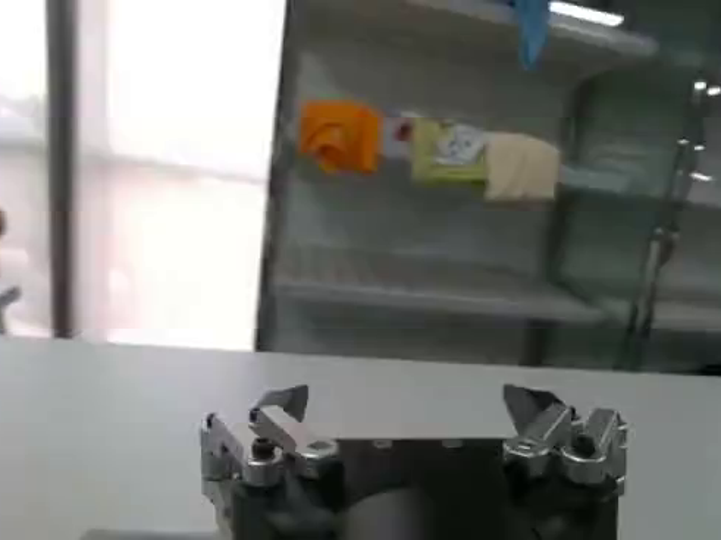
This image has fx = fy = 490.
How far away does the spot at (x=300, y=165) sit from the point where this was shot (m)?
1.47
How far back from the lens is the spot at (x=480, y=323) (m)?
1.64
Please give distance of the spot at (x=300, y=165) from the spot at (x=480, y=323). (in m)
0.79
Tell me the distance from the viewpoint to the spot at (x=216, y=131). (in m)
1.62
